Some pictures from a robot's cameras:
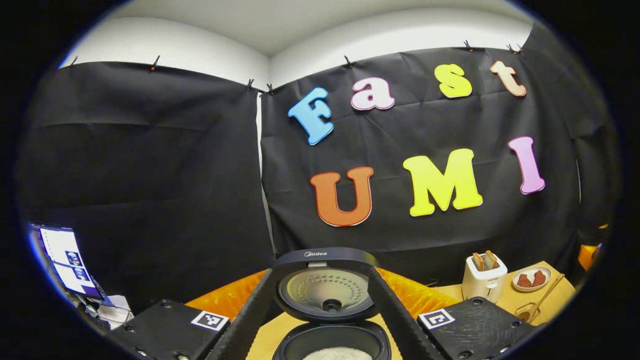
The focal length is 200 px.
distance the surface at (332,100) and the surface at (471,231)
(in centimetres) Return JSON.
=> {"result_cm": 100.0}
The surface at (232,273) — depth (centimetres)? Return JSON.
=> {"result_cm": 79.9}
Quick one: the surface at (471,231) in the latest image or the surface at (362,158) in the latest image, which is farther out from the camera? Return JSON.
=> {"result": "surface at (362,158) in the latest image"}
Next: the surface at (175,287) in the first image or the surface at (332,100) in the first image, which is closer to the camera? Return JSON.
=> {"result": "surface at (175,287) in the first image"}
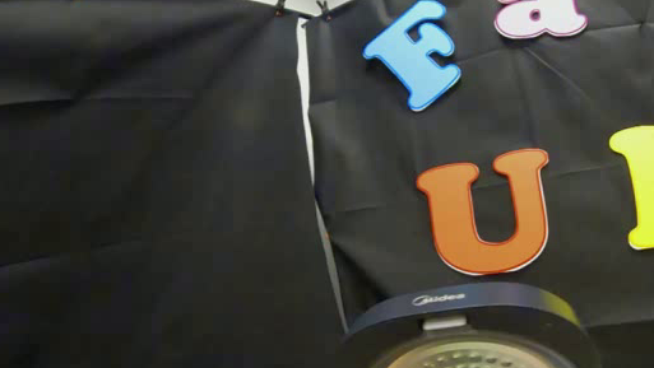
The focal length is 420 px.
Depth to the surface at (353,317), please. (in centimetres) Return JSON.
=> {"result_cm": 102.9}
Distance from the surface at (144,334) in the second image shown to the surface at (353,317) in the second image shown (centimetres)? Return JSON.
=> {"result_cm": 55.5}
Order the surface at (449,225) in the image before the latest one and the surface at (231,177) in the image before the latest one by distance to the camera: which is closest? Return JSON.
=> {"result": "surface at (449,225) in the image before the latest one"}
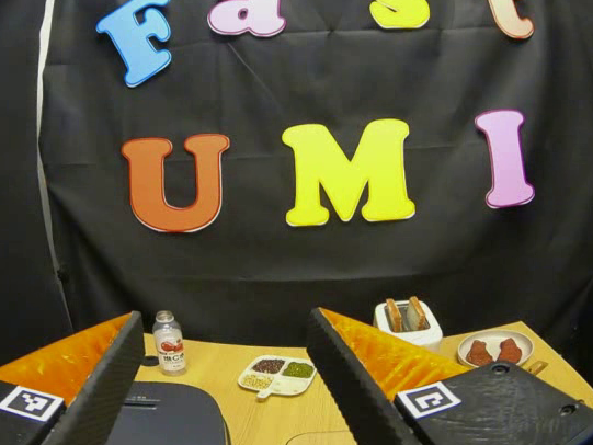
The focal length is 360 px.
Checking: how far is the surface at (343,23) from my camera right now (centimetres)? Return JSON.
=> {"result_cm": 79.6}
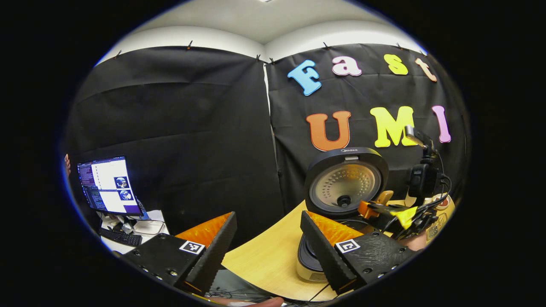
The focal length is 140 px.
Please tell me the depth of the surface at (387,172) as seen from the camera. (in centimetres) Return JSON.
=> {"result_cm": 22.1}
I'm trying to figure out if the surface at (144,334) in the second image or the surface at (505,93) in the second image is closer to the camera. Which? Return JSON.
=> {"result": "surface at (144,334) in the second image"}
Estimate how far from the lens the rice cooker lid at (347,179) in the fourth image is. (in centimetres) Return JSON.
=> {"result_cm": 28.7}
